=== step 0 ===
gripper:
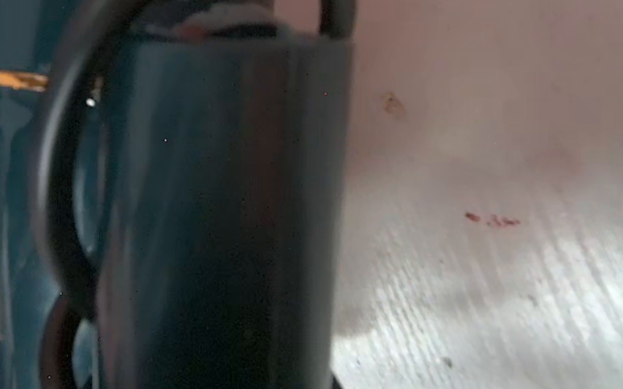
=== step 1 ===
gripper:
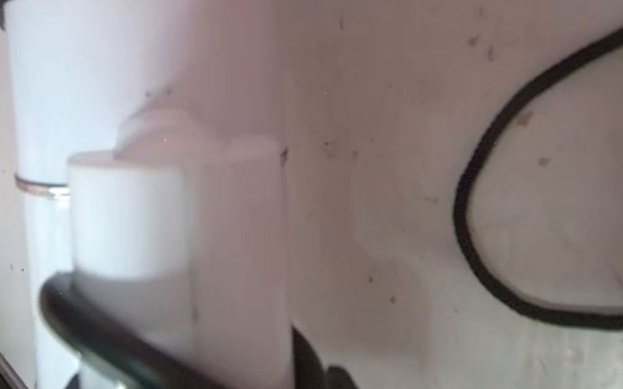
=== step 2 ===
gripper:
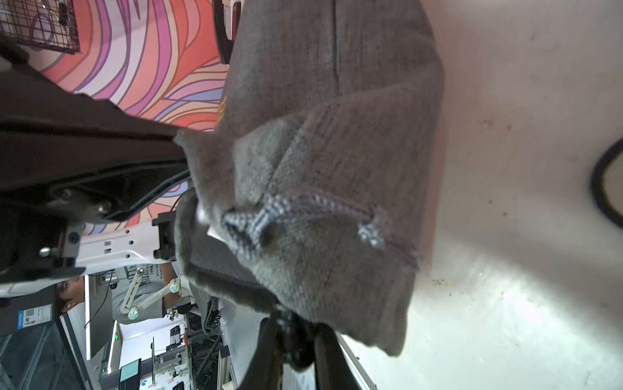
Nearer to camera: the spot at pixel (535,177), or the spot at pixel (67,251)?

The spot at pixel (535,177) is nearer the lens.

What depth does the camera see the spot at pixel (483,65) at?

Around 10.8 cm.

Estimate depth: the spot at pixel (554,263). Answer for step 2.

Somewhere near 9.6 cm.

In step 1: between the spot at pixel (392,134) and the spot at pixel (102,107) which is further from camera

The spot at pixel (392,134) is the more distant one.

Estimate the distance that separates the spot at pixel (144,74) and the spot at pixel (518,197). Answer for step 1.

10.3 cm or so.

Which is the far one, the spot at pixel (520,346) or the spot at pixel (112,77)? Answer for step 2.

It would be the spot at pixel (112,77).

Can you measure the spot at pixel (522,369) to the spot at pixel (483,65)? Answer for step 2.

About 14.1 cm apart.

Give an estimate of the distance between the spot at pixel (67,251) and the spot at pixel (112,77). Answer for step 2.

Around 54.0 cm, point to point.

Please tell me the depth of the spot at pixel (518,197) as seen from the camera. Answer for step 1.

It's roughly 14.2 cm from the lens.

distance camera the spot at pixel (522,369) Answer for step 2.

10.7 cm.

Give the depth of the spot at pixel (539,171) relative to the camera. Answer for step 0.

About 14.2 cm from the camera.

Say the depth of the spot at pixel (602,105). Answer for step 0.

Maybe 13.1 cm.

